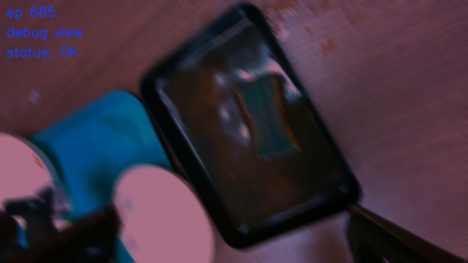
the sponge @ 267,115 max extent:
0.10 m
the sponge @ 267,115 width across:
0.05 m
